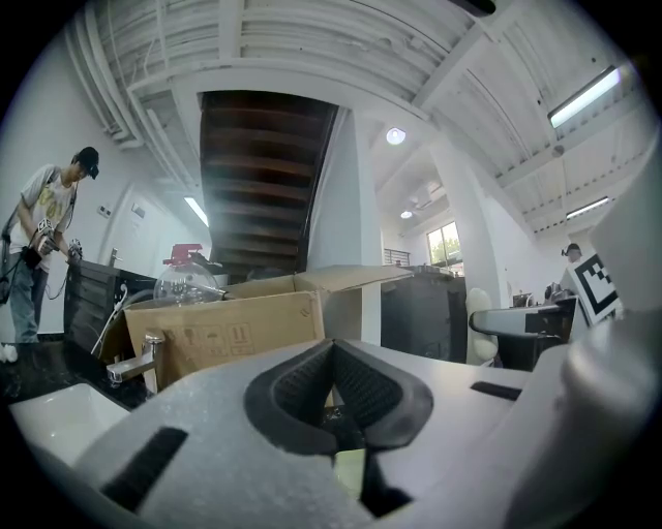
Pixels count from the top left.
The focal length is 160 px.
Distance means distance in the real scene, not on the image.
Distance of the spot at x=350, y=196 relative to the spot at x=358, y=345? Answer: Straight line: 91.9 cm.
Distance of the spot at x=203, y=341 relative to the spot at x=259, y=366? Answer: Straight line: 31.6 cm.
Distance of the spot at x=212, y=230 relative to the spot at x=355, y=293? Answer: Straight line: 199.1 cm.
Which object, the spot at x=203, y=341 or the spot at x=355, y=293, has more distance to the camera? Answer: That would be the spot at x=355, y=293.
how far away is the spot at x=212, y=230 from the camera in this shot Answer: Maybe 171.5 cm.
